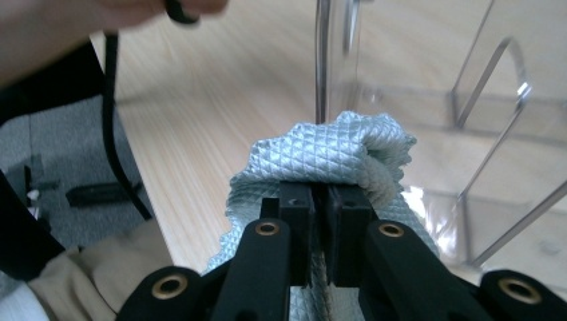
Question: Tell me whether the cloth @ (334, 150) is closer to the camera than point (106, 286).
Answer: yes

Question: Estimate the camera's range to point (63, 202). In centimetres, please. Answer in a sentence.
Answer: The distance between the lens and point (63, 202) is 104.0 cm.

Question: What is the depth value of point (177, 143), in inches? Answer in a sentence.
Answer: From the viewpoint of this photo, point (177, 143) is 9.4 in away.

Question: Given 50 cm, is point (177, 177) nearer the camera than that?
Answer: yes

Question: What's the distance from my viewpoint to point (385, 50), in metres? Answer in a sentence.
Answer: From the viewpoint of this photo, point (385, 50) is 0.280 m away.

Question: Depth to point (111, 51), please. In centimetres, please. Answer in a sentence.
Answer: The camera is separated from point (111, 51) by 24.3 cm.

